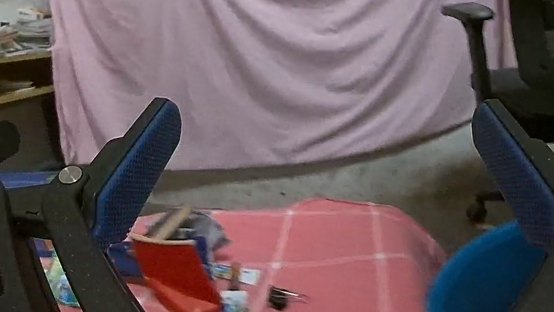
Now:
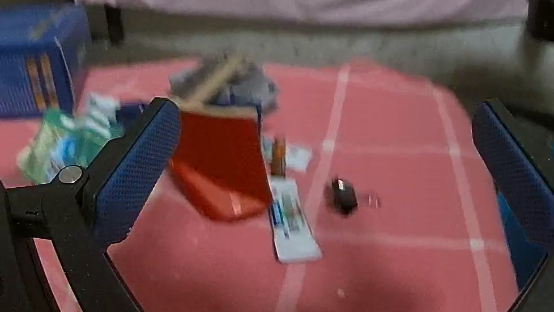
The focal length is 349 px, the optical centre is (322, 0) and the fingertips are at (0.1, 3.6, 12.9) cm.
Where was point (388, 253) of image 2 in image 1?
out of view
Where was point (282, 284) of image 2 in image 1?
out of view
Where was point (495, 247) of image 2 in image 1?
out of view
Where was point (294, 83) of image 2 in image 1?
[247, 222]
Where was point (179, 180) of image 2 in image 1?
[152, 289]
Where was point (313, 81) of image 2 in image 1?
[265, 219]
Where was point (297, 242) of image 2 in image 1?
out of view
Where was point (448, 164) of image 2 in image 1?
[372, 266]
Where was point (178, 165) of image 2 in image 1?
[151, 280]
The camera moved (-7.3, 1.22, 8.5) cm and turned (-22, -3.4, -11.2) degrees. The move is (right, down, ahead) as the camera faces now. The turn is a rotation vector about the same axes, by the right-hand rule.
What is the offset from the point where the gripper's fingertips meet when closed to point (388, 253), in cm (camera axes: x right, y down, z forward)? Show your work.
Same point in image 1: out of view, so can't triangulate
Depth ≈ 15.6 cm
Right of the camera ≈ 3.8 cm
Down from the camera ≈ 14.3 cm
From the fingertips = (right, down, depth) - fingertips = (3.8, 14.3, 15.6) - (0.1, 3.6, 12.9) = (3.7, 10.7, 2.7) cm
Would the fingertips close on that exact spot? no
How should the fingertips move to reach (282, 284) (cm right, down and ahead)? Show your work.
Same point in image 1: out of view, so can't triangulate
Depth ≈ 13.4 cm
Right of the camera ≈ -2.0 cm
Down from the camera ≈ 14.6 cm
From the fingertips = (right, down, depth) - fingertips = (-2.0, 14.6, 13.4) - (0.1, 3.6, 12.9) = (-2.1, 11.0, 0.5) cm
Would the fingertips close on that exact spot? no
